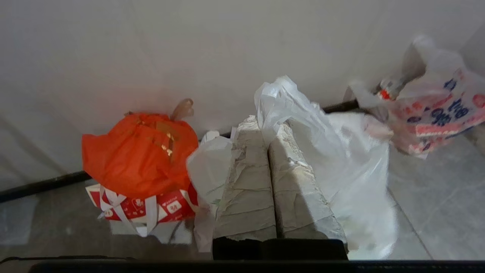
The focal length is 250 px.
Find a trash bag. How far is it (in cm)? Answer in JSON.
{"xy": [437, 109], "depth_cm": 68.5}
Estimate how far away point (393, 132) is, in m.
0.791
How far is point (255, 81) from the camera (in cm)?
65.6
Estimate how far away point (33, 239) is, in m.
0.698
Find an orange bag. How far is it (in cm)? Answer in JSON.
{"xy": [135, 156], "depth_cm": 50.2}
